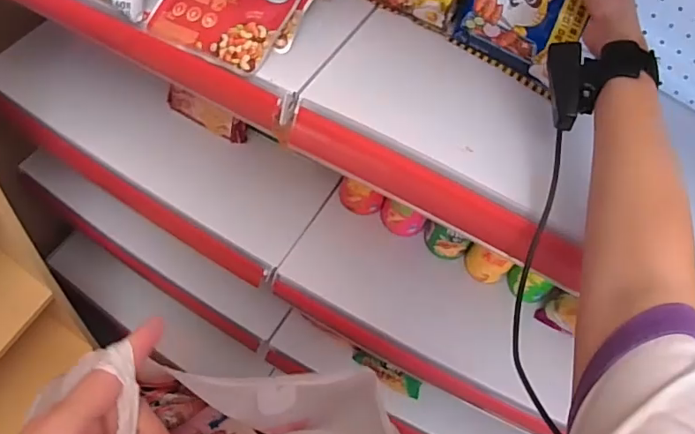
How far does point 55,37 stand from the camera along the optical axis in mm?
811

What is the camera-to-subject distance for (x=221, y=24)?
1.527 ft

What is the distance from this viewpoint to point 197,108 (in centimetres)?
79.2

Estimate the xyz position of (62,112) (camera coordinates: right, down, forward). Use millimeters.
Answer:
(-471, -164, 797)

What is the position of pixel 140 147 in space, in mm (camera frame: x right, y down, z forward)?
(-324, -106, 799)

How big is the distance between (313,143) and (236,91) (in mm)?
83

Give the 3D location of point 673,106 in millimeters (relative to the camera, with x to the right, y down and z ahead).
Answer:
(415, -117, 580)

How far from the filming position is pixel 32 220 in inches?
47.56

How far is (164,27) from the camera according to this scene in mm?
473

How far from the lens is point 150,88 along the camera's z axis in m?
0.82

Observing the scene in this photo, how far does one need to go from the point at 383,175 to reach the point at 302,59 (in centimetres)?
13.4

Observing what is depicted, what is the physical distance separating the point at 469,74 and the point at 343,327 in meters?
0.35

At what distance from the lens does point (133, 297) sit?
49.87 inches

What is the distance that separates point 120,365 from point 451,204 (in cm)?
29.2

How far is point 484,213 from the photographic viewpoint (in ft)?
1.42

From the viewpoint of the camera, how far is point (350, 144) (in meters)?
0.45
